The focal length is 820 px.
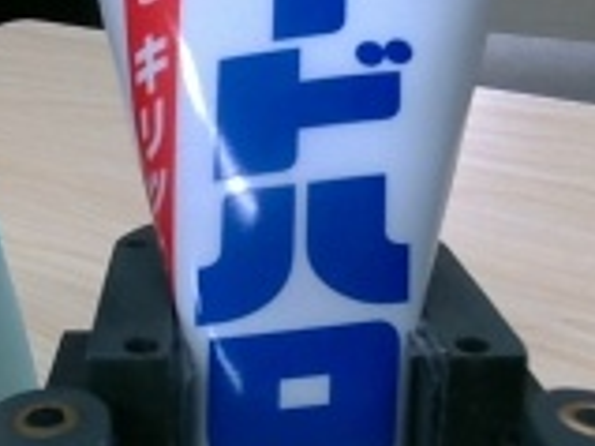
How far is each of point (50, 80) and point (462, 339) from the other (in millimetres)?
525

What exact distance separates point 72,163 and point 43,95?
0.106 metres

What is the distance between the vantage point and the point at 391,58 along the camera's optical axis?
0.259 ft

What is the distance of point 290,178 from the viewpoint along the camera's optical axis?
0.079 m

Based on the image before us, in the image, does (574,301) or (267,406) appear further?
(574,301)

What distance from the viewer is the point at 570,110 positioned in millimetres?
454

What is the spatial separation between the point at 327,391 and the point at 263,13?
0.122ft

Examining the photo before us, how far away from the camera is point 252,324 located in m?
0.081

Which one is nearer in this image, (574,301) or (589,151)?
(574,301)

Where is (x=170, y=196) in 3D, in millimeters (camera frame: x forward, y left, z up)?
(81, 13, 3)

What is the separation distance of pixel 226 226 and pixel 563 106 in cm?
41.0

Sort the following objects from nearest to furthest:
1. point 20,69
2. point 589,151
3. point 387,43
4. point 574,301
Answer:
point 387,43, point 574,301, point 589,151, point 20,69

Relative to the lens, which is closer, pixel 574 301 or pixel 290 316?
pixel 290 316

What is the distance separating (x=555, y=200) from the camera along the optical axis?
38.7 cm

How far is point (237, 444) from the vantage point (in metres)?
0.080

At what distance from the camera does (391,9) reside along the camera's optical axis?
78 millimetres

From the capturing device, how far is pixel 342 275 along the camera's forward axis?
8.1cm

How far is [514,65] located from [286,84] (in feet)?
4.882

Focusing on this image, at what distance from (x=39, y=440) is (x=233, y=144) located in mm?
33

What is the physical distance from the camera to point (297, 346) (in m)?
0.081

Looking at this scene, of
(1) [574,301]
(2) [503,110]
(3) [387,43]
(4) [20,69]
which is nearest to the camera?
(3) [387,43]

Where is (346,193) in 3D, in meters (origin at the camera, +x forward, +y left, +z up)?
(0.080, -0.004, 0.003)

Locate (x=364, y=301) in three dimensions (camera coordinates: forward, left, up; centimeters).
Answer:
(8.2, -0.6, -0.8)
